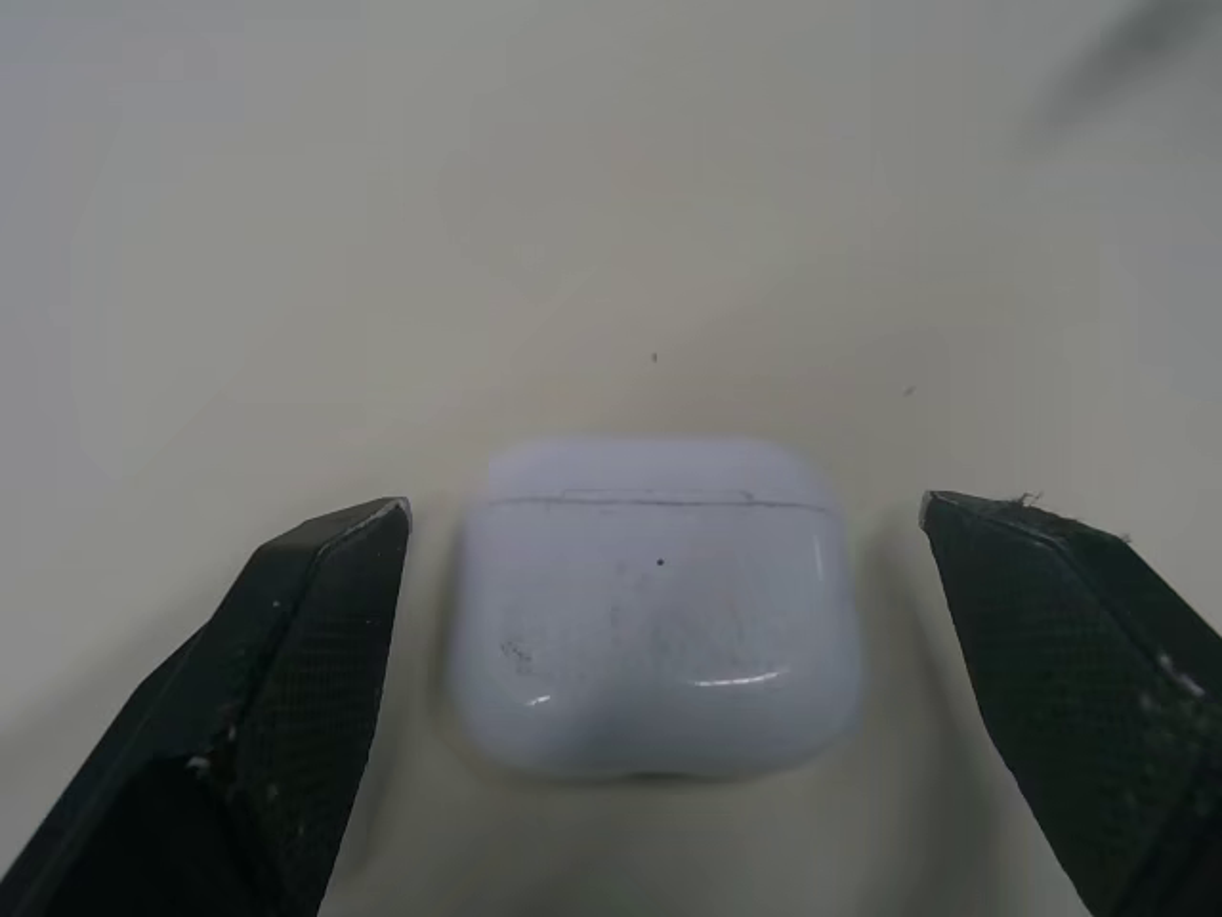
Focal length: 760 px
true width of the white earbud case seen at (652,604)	0.048 m
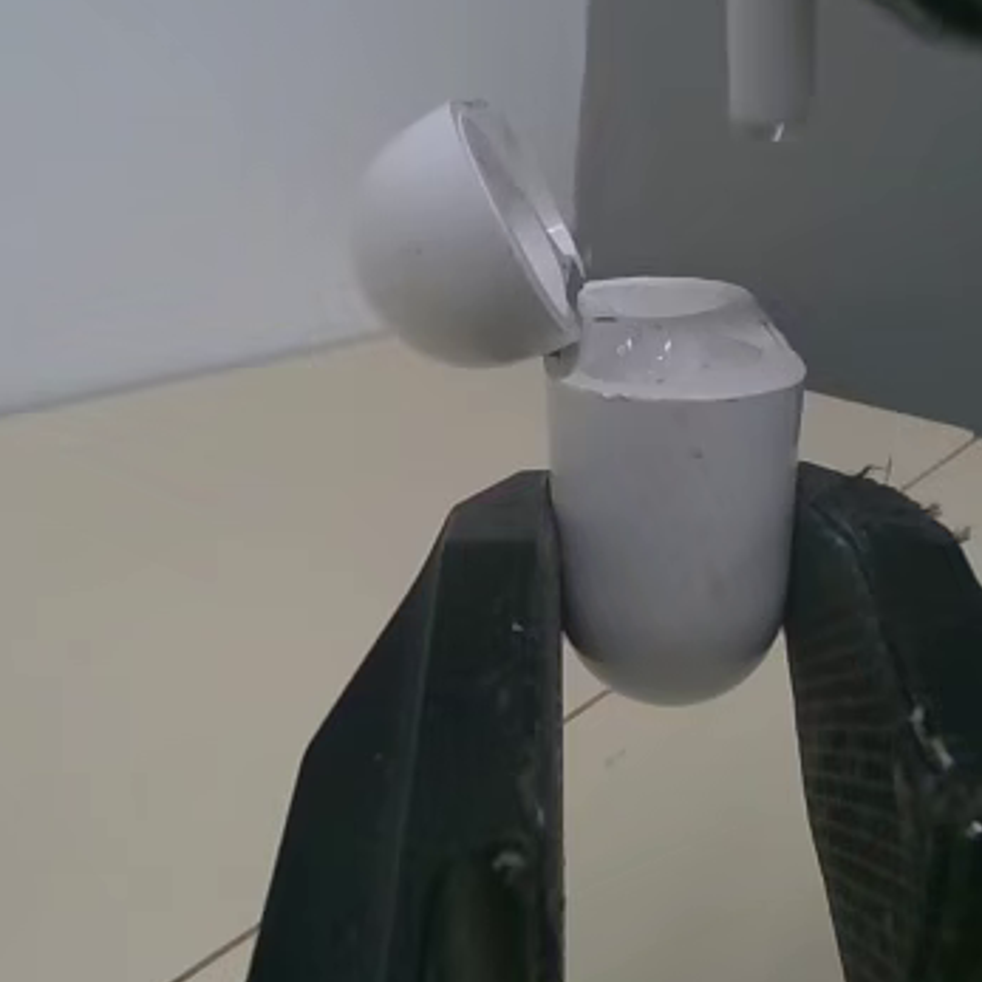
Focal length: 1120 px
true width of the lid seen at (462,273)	0.016 m
